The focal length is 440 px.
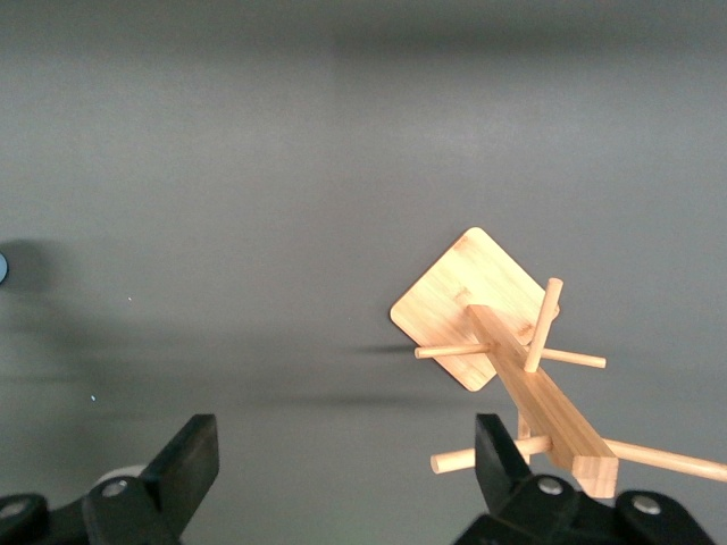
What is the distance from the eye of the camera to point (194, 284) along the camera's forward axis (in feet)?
1.91

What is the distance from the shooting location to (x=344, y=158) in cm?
55.2

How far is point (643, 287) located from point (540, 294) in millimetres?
136

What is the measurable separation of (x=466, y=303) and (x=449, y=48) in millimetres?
315

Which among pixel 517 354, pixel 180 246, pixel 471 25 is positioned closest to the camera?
pixel 517 354

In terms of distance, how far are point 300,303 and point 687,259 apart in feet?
1.65

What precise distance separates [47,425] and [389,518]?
0.51 m

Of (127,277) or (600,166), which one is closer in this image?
(600,166)

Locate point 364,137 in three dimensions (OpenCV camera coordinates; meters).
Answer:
(-0.003, -0.170, 0.547)

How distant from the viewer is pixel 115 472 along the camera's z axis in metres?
0.63

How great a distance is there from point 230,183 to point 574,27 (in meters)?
0.46

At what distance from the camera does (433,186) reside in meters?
0.55

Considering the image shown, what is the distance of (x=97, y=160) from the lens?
0.56 metres

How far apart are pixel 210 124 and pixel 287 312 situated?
25.9cm

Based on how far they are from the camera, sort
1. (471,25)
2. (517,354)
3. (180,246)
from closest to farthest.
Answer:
(517,354) → (471,25) → (180,246)

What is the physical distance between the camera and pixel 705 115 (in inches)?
20.89

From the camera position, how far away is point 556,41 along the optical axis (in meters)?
0.52

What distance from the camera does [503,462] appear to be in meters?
0.12

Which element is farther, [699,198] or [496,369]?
[699,198]

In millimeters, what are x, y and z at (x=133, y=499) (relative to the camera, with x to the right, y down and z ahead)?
(-54, 52, 102)

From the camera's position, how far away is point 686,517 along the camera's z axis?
3.68 inches

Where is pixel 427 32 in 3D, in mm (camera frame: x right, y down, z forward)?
(74, -292, 526)

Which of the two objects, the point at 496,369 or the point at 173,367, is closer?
the point at 496,369
